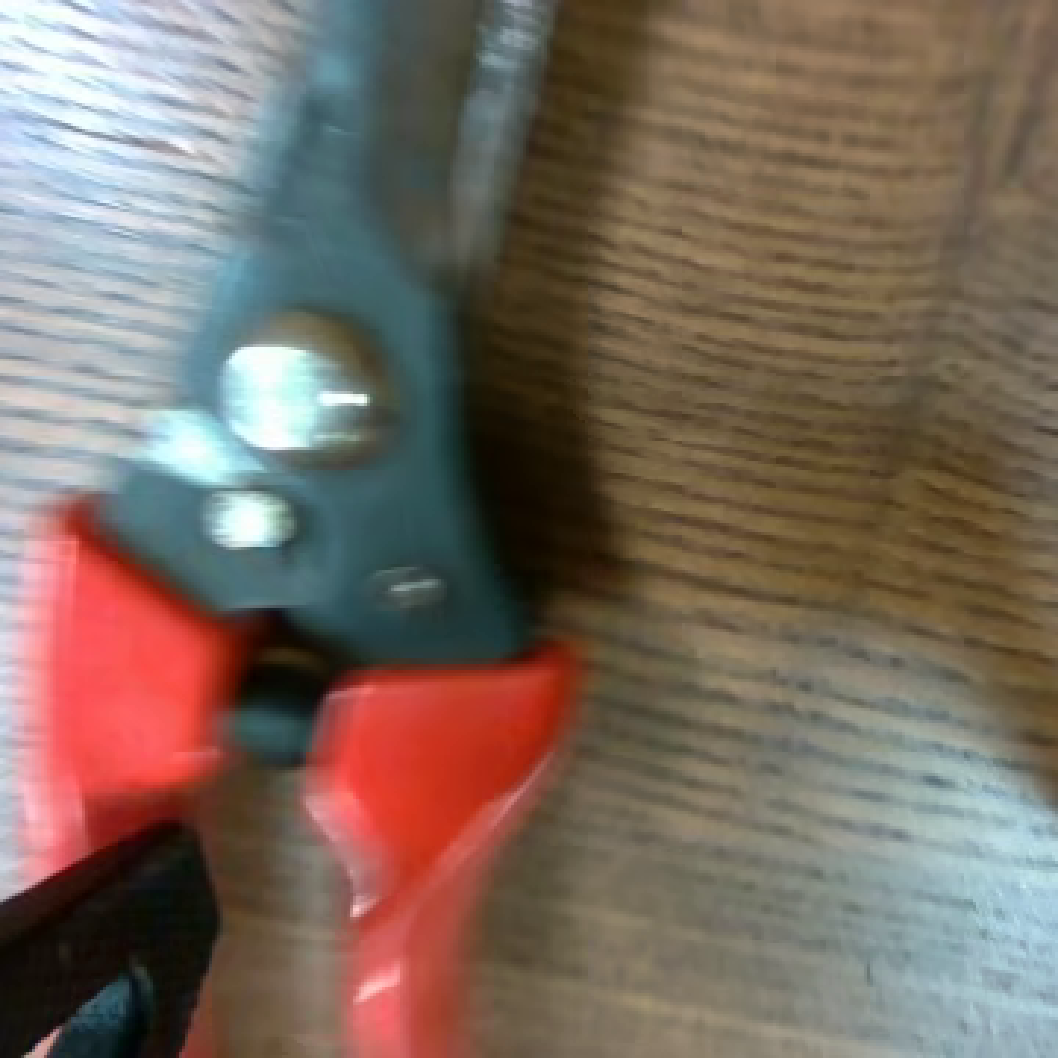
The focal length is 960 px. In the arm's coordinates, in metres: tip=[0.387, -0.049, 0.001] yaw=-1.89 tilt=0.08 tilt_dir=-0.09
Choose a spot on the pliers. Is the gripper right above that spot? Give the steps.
Pliers: pixel (280, 621)
Going straight down, the gripper lands at: (674, 801)
Gap right in the image ≈ -0.035 m
Gap up in the image ≈ 0.027 m
Image right, in the arm's axes = (cos(yaw), sin(yaw)) = (cos(-1.89), sin(-1.89)) = (-0.314, -0.949)
Image up, in the arm's axes = (-sin(yaw), cos(yaw)) = (0.949, -0.314)
Move = gap right * image right + gap up * image up = -0.035 * (-0.314, -0.949) + 0.027 * (0.949, -0.314) = (0.037, 0.025) m
Target = tip + move = (0.387, -0.049) + (0.037, 0.025) = (0.424, -0.024) m
Length of the move = sqrt(0.037^2 + 0.025^2) = 0.045 m
Lined up (within 0.02 m)? 0.045 >= 0.02, so no
